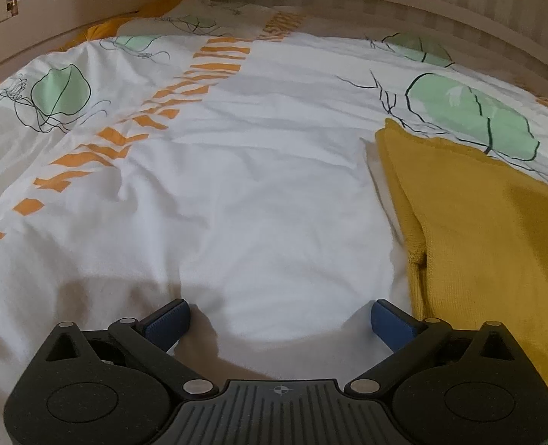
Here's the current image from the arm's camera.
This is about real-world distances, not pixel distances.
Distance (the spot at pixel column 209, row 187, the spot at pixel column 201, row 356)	0.112 m
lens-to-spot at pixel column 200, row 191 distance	0.181 m
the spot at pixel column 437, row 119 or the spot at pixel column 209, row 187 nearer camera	The spot at pixel column 209, row 187
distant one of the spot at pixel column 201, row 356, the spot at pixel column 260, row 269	The spot at pixel column 260, row 269
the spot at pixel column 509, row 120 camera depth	0.307 m
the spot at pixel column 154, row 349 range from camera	0.073 m
